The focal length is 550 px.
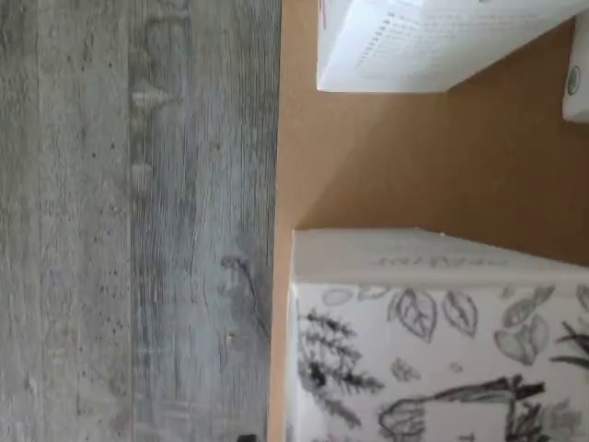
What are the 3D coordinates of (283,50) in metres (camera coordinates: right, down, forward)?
(-0.009, -0.092, 0.283)

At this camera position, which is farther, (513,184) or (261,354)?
(261,354)

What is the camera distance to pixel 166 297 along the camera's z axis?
358 mm

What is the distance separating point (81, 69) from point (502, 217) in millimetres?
262

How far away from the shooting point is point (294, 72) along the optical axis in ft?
0.927

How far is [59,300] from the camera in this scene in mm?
354

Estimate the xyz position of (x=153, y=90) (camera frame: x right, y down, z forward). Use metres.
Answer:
(-0.093, -0.087, 0.347)

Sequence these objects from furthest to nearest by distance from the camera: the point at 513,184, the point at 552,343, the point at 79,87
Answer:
1. the point at 79,87
2. the point at 513,184
3. the point at 552,343

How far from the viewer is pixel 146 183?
35.1cm

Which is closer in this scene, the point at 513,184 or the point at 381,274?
the point at 381,274

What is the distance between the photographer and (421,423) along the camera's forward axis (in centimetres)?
10.3

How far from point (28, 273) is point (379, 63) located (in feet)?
0.851

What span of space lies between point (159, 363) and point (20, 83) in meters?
0.194

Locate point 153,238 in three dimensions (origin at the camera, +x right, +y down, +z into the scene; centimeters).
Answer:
(-9.5, 0.4, 35.4)

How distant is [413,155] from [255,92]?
0.389 ft

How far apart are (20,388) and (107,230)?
0.116m

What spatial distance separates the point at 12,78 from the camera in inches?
13.42

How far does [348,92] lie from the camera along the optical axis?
0.283 metres

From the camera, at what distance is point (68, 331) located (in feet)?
1.167

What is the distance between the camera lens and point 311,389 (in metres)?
0.105

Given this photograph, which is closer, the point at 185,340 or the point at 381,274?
the point at 381,274

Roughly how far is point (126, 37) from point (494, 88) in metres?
0.219

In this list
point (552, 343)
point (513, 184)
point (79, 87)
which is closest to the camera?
point (552, 343)
